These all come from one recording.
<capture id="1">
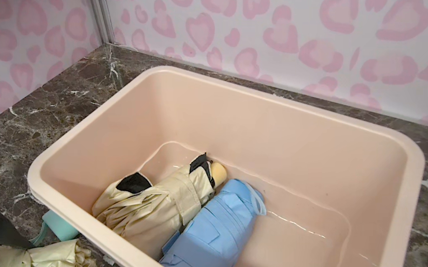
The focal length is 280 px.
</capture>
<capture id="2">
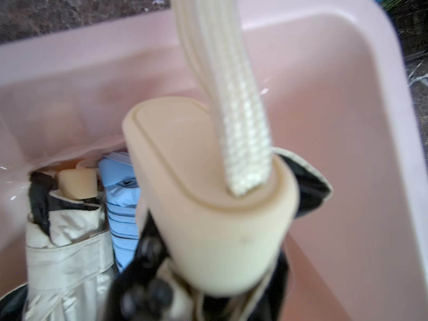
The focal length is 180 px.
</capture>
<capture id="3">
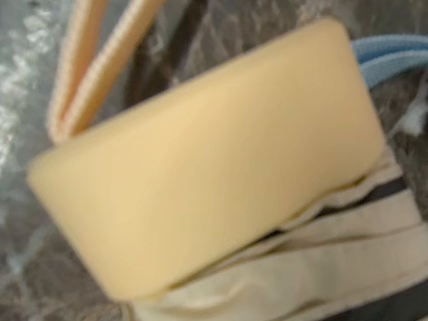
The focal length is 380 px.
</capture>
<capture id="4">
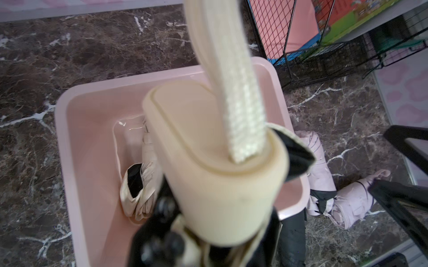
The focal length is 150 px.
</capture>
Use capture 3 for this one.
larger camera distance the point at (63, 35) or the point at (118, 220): The point at (63, 35).
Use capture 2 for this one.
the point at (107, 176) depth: 14.8 cm.
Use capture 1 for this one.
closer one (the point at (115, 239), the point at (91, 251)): The point at (115, 239).
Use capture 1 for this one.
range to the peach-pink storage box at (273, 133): 32.8 cm.
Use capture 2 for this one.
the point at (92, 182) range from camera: 14.6 cm.
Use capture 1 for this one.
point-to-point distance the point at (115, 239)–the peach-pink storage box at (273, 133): 20.7 cm.
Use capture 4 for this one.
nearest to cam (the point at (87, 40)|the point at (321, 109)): The point at (87, 40).
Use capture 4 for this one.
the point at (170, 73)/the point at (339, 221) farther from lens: The point at (339, 221).
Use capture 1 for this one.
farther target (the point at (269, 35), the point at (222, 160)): The point at (269, 35).
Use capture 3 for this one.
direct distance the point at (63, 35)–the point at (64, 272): 4.4 cm.
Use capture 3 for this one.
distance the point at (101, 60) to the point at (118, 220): 2.6 cm.
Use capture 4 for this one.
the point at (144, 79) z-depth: 19.0 cm.
